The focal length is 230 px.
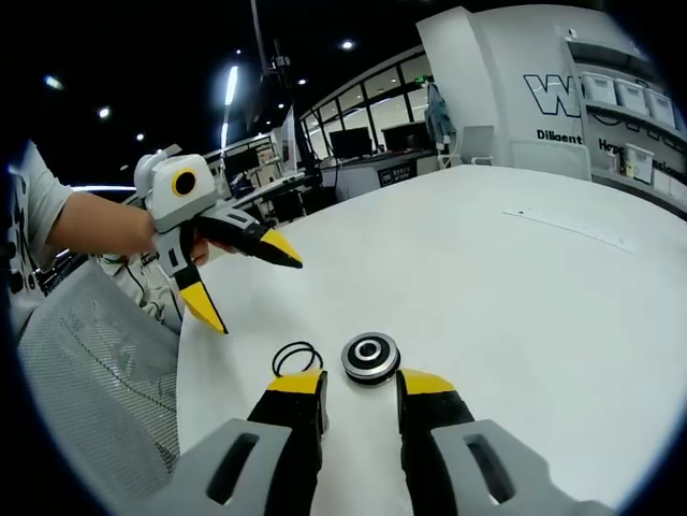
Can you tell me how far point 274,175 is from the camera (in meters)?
3.755

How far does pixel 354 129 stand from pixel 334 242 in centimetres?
259.5

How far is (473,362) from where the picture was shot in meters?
0.142

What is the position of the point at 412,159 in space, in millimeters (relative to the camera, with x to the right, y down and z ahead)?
(609, -1079, 2107)

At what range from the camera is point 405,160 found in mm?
2083

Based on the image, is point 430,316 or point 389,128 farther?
point 389,128

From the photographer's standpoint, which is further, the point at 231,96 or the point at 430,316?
the point at 231,96

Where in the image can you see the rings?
[295, 358]

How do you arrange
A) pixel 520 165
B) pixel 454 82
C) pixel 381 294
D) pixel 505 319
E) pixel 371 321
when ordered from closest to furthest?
pixel 505 319
pixel 371 321
pixel 381 294
pixel 520 165
pixel 454 82

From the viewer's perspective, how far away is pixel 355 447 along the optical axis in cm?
10.9

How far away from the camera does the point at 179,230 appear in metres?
0.179

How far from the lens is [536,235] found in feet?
0.869

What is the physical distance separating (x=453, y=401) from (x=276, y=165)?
4234 millimetres

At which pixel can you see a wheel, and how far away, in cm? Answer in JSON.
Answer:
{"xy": [370, 358], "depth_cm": 15.1}

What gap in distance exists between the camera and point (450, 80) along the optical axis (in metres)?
1.736

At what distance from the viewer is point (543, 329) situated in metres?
0.139

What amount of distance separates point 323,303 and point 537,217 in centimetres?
40.0

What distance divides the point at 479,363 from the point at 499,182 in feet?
2.153

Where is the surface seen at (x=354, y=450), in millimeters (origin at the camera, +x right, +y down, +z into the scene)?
(1, 115, 107)
